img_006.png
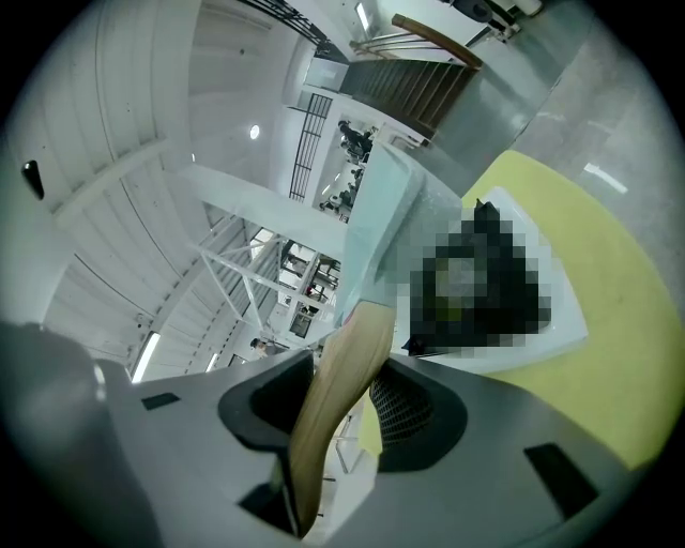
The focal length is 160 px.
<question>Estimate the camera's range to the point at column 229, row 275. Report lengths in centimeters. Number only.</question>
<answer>161</answer>
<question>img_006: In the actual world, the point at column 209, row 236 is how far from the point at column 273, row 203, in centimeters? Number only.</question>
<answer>61</answer>
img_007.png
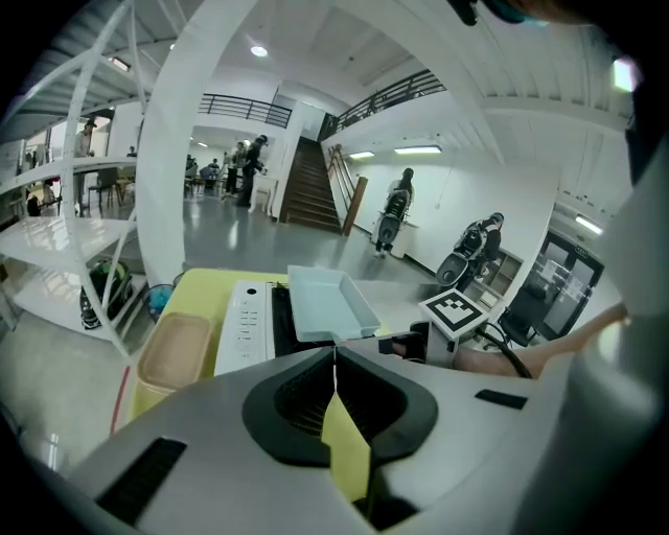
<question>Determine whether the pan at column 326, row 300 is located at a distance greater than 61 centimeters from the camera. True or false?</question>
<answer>False</answer>
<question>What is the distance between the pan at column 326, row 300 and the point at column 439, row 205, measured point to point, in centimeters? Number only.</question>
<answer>332</answer>
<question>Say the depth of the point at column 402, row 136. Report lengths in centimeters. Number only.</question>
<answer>257</answer>
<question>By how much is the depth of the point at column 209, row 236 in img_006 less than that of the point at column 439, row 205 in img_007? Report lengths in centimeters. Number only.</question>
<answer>149</answer>
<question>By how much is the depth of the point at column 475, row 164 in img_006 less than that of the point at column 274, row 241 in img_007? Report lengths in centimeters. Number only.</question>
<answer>108</answer>
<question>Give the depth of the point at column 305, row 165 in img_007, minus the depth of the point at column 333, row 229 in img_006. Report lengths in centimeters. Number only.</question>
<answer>248</answer>
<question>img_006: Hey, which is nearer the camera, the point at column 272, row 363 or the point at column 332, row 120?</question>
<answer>point at column 272, row 363</answer>
